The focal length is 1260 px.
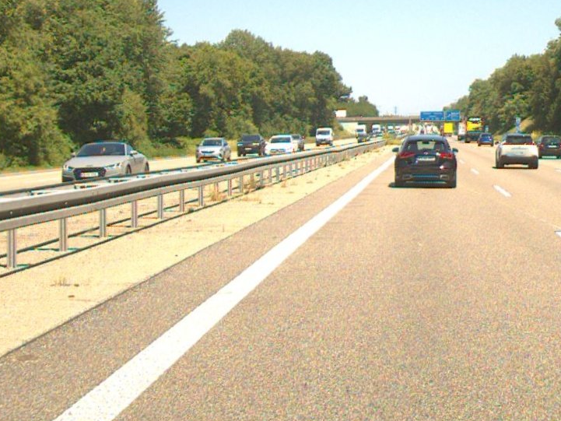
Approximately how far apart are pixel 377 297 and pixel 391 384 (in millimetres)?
3791

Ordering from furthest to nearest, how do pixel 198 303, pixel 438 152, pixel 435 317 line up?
pixel 438 152
pixel 198 303
pixel 435 317

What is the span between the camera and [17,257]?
14.5m

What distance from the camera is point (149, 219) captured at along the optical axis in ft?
70.6

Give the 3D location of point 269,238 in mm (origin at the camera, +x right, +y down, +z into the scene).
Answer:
(-140, 363, 17672)

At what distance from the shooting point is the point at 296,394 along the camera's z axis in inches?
287

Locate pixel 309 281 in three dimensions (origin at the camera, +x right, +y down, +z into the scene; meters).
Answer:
(0.29, 0.67, 12.58)

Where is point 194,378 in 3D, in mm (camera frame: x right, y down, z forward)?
(-508, 967, 7835)

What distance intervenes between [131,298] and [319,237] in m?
6.42

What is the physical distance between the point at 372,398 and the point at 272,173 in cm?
3123

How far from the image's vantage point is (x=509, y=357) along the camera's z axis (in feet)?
27.2

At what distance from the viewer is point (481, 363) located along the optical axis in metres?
8.08

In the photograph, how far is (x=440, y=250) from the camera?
617 inches

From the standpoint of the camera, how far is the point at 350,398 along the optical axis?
7067mm

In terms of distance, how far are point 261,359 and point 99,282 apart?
4.51 metres

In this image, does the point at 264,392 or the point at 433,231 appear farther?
the point at 433,231

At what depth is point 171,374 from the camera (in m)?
7.79

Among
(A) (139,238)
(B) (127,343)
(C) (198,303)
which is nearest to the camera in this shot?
(B) (127,343)

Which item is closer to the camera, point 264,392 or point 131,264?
point 264,392

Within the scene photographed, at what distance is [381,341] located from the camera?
9.00m

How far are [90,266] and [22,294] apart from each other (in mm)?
2426

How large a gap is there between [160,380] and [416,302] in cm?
386

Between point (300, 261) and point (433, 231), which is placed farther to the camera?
point (433, 231)
